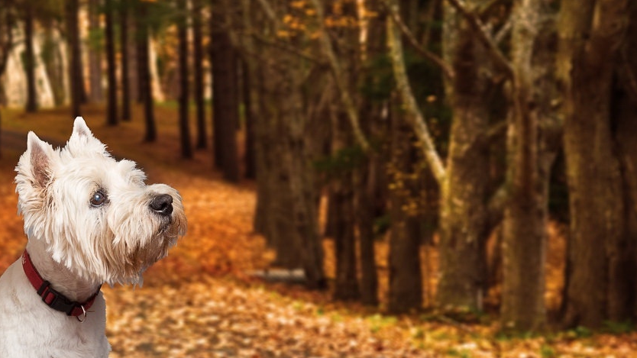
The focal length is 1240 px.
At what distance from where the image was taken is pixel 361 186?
69.0 ft

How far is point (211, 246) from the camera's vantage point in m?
30.6

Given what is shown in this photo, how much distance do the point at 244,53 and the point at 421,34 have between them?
9.50 m

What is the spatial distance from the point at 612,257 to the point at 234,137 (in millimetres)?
29931

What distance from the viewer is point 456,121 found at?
17281mm

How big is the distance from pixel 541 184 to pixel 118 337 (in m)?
5.37

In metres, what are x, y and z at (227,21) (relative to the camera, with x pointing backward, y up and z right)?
(-29.96, 3.79, -2.18)

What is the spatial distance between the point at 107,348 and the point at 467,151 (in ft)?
37.7

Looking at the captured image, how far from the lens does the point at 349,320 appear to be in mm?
17525

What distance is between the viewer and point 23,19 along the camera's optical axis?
151ft

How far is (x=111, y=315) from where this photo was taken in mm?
17926

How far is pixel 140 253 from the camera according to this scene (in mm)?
5458

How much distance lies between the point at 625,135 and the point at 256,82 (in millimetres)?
19764

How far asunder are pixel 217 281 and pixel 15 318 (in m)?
19.1

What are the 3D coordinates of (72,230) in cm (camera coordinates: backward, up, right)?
(-545, -23, -109)

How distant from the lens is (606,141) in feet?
48.0

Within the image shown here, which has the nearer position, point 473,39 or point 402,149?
point 473,39

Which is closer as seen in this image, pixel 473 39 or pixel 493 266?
pixel 473 39

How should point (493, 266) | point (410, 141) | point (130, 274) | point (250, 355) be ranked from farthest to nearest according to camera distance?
1. point (493, 266)
2. point (410, 141)
3. point (250, 355)
4. point (130, 274)

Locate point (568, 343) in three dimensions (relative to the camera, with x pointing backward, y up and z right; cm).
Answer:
(-1400, -178, 267)

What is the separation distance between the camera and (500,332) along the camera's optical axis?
1507 cm

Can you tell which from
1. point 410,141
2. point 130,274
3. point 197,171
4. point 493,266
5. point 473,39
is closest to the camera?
point 130,274

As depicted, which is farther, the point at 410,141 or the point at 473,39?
the point at 410,141
